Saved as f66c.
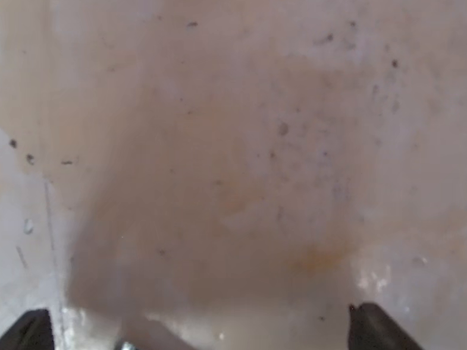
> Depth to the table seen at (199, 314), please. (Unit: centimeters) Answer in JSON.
{"estimate_cm": 11}
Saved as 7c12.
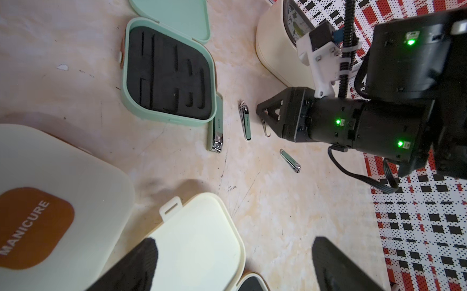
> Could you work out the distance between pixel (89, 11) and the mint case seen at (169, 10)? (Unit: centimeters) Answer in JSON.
{"estimate_cm": 9}
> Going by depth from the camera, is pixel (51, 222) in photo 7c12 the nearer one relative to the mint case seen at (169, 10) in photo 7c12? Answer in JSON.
{"estimate": true}
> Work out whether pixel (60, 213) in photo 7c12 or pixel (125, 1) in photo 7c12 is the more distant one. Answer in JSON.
{"estimate": "pixel (125, 1) in photo 7c12"}
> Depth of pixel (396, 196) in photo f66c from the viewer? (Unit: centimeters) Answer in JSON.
{"estimate_cm": 11}
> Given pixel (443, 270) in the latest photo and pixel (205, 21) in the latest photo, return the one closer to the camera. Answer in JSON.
{"estimate": "pixel (205, 21) in the latest photo"}
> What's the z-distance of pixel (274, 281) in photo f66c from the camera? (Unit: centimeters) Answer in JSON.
{"estimate_cm": 11}
